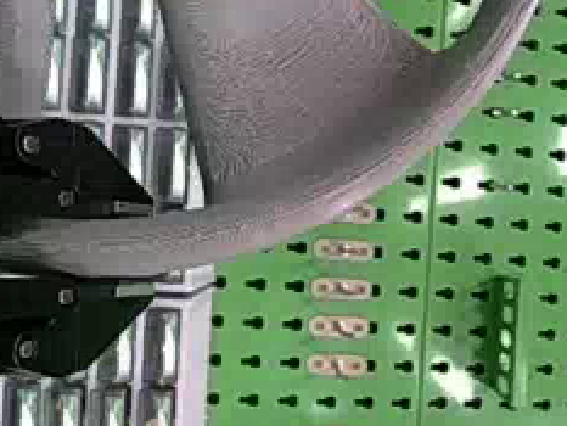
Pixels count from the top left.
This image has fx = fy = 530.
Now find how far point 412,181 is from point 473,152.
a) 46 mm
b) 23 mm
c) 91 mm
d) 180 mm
c)
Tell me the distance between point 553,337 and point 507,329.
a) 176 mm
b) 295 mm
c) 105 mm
c)
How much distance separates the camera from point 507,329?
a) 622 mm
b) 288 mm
a)
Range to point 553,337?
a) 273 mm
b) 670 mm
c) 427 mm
b)
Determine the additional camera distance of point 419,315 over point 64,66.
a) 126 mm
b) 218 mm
a)
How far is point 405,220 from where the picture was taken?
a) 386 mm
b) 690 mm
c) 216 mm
b)
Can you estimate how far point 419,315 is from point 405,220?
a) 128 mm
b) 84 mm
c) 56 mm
a)
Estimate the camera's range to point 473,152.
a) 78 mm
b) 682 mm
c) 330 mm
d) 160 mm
b)
